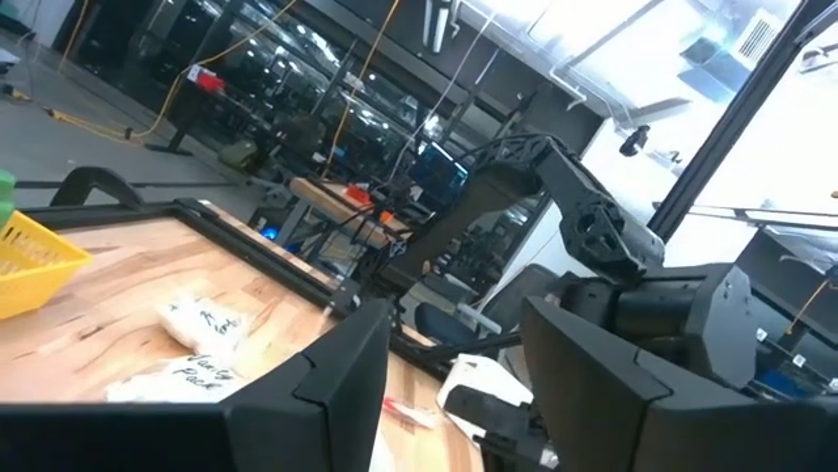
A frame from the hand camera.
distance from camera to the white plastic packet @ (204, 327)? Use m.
0.428
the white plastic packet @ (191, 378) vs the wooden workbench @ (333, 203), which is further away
wooden workbench
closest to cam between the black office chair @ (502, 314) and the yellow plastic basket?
yellow plastic basket
